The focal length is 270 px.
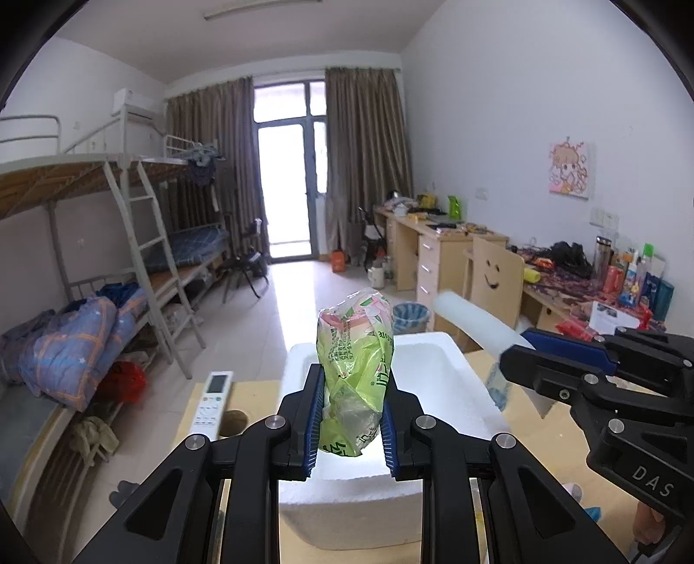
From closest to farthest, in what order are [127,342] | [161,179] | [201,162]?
[127,342] < [201,162] < [161,179]

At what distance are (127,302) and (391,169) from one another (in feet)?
10.759

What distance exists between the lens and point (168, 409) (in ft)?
4.009

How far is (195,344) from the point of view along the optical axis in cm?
186.6

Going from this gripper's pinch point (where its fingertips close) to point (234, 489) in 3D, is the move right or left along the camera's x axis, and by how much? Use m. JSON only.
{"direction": "left", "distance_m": 0.028}

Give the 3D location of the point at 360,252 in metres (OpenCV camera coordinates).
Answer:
(0.141, -0.611, 3.290)

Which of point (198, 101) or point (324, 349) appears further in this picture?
point (198, 101)

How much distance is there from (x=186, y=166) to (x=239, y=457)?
284.8cm

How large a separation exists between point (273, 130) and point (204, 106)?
111.1cm

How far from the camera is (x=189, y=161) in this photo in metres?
1.986

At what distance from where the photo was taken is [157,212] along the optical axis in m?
1.388

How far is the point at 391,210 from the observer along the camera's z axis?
2.717 meters

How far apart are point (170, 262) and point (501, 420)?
1969 mm

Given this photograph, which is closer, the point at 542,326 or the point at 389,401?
the point at 389,401

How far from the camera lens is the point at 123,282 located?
4.508 feet

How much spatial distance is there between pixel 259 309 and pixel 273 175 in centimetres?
199.4

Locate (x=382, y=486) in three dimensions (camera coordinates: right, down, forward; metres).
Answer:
(0.020, 0.110, 0.132)

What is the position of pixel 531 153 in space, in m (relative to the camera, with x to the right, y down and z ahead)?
(1.117, -0.911, 1.164)

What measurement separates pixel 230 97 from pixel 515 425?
160.35 inches

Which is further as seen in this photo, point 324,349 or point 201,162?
point 201,162

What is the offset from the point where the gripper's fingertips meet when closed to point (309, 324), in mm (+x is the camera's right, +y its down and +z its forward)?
(-318, 146, 2013)

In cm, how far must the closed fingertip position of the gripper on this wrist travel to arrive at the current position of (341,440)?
4.2

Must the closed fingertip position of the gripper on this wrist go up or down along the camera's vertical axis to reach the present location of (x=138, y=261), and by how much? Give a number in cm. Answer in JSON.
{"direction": "up", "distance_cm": 26.8}

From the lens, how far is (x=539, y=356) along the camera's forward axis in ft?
0.307

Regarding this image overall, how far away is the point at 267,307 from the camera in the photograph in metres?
2.429

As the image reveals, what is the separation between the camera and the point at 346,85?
105.46 inches

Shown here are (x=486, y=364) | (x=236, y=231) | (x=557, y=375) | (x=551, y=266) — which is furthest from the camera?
(x=236, y=231)
